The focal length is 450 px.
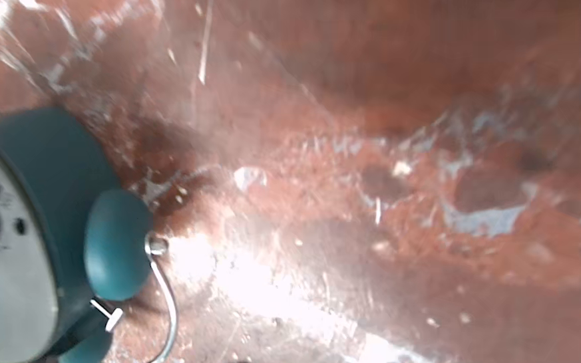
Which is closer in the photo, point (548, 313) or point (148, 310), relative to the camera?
point (548, 313)

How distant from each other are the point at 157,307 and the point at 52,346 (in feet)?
0.178

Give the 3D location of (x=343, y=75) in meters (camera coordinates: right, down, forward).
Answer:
(0.015, -0.032, 0.154)

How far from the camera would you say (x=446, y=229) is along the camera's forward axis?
16.3 centimetres

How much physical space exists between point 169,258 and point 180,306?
20 millimetres

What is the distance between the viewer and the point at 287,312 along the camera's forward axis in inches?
7.11

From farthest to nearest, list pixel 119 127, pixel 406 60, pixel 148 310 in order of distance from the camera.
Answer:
pixel 148 310, pixel 119 127, pixel 406 60

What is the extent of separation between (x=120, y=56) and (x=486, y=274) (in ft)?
0.454

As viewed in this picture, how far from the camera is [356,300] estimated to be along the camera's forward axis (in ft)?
0.573

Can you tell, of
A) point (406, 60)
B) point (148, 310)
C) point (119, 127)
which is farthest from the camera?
point (148, 310)

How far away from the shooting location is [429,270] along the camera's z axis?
0.167 metres

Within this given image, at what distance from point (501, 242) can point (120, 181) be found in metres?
0.129

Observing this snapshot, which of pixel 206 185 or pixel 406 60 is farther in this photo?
pixel 206 185

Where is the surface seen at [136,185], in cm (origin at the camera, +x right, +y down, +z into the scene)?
(-6.3, 0.2, 17.8)

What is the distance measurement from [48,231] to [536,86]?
146mm

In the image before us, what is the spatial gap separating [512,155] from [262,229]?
0.076 m

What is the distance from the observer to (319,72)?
0.155 meters

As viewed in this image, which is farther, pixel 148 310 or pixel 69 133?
pixel 148 310

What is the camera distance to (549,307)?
0.540 ft

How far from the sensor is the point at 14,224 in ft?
0.425

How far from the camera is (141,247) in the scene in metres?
0.149

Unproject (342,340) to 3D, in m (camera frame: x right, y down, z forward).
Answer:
(0.015, 0.051, 0.180)

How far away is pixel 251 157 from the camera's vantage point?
0.167 m
